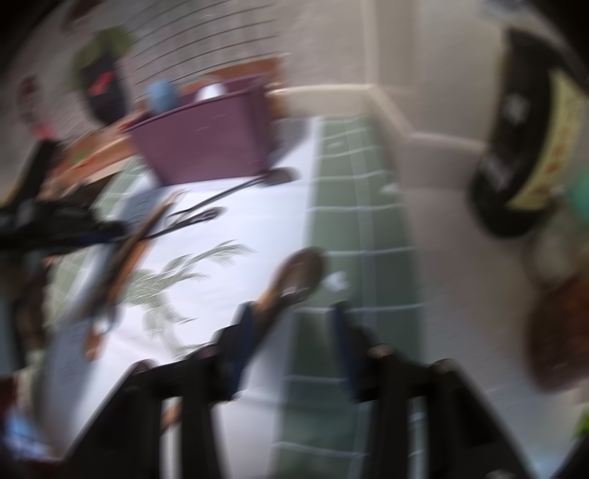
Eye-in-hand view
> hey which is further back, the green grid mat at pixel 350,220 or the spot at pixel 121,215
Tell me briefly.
That's the spot at pixel 121,215.
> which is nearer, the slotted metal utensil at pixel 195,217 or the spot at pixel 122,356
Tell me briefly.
The spot at pixel 122,356 is closer.
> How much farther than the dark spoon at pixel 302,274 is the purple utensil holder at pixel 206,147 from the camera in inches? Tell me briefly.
2.1 inches behind.
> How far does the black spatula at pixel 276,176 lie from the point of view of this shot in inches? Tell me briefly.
I'd estimate 9.5 inches.
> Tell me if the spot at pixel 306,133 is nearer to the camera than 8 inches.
No.
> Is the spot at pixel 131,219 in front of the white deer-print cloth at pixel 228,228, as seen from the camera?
No.
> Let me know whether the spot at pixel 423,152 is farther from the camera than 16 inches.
No.
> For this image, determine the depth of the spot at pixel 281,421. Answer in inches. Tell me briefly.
Maybe 4.2 inches.
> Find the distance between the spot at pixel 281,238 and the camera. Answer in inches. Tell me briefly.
About 7.5 inches from the camera.
